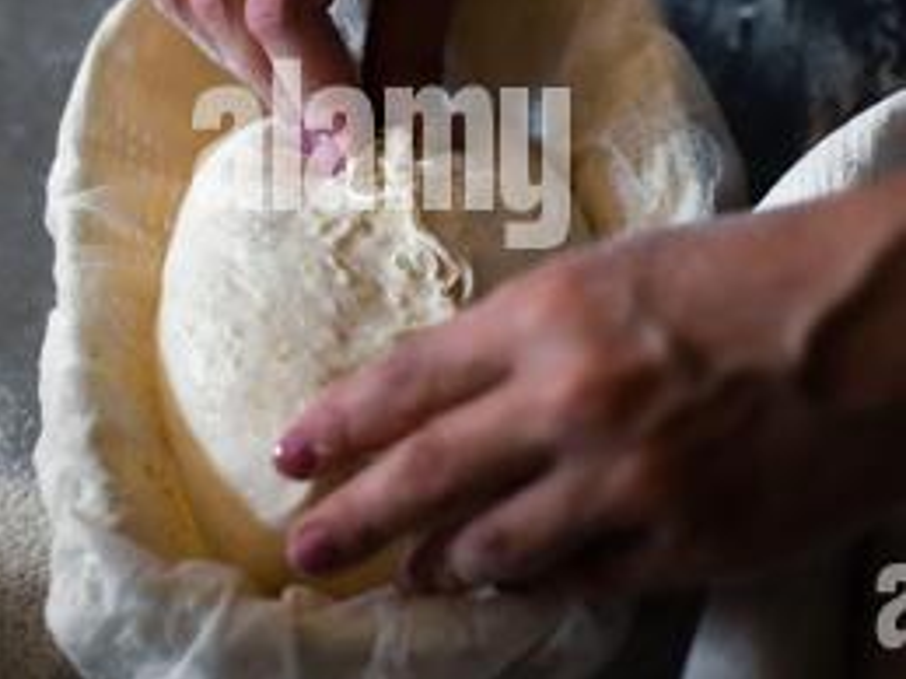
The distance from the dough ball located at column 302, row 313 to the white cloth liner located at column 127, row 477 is 77mm.
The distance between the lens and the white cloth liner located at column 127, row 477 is 851mm.
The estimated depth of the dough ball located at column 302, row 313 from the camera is 879mm.
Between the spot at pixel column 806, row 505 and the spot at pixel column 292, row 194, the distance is 227mm.
